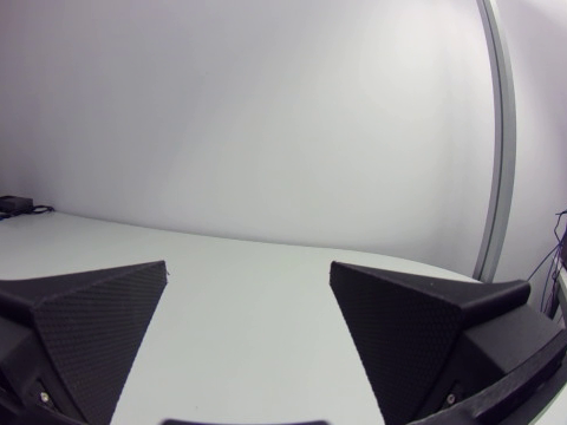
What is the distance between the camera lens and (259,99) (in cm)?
74.0

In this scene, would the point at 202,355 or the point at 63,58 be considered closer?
the point at 202,355

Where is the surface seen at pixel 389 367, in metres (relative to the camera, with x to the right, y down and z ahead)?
(0.036, 0.050, 0.072)

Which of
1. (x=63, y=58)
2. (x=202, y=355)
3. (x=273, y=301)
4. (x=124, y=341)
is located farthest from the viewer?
(x=63, y=58)

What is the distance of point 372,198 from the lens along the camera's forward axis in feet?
2.608

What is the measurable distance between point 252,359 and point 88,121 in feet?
3.186

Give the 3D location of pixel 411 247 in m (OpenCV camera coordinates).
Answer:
(0.431, 0.119, 0.825)

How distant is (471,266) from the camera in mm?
834

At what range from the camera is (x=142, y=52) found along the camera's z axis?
2.310 ft

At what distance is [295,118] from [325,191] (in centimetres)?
23.2

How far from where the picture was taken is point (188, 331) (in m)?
0.352

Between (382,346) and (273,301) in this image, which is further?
(273,301)

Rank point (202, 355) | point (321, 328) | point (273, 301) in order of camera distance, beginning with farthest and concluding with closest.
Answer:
point (273, 301) > point (321, 328) > point (202, 355)

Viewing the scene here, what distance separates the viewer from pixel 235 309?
0.431m

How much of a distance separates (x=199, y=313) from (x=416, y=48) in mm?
942

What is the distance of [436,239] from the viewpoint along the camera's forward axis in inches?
32.10

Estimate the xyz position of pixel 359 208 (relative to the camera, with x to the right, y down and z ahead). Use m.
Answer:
(0.234, -0.011, 0.802)

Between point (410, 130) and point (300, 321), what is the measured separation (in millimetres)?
652

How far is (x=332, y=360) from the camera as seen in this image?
1.060ft

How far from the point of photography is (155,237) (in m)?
0.739

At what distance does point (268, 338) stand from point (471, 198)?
2.735 feet

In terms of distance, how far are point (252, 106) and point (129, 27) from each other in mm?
578
